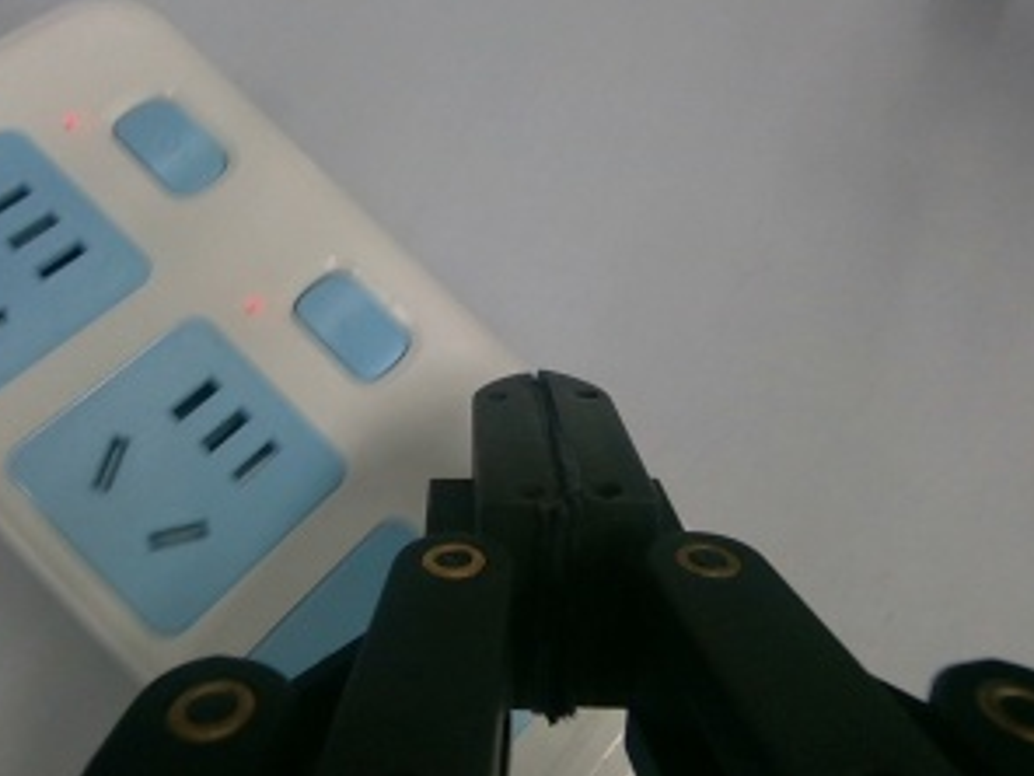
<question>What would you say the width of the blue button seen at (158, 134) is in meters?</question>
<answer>0.011</answer>
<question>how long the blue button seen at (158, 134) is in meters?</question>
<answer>0.017</answer>
